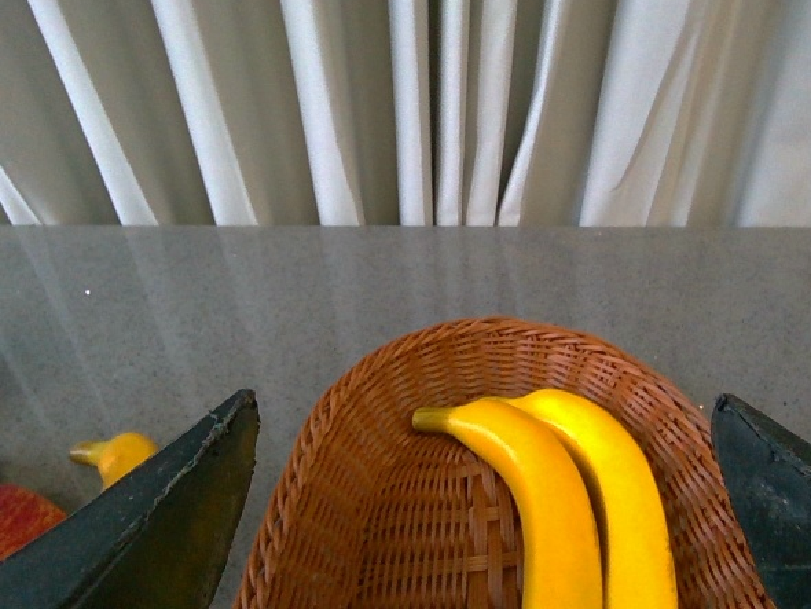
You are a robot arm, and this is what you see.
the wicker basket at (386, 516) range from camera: 32.5 cm.
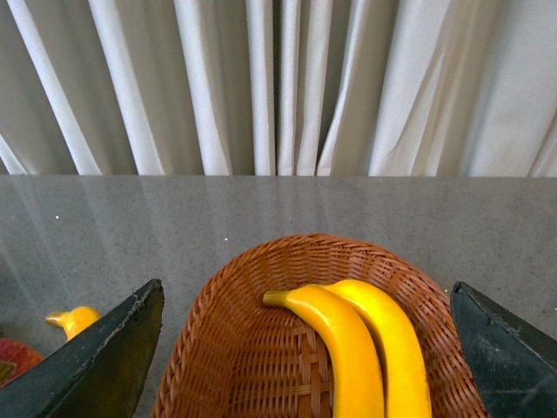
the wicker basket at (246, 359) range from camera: 32.4 cm.
